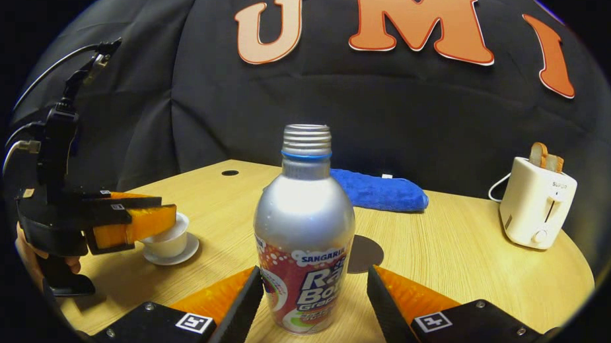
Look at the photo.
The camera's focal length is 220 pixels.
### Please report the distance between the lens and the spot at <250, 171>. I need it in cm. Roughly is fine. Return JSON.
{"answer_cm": 62}

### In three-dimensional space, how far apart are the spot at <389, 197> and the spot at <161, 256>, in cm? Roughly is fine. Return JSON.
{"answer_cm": 38}

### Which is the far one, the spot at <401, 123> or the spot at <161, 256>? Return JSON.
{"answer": "spot at <401, 123>"}

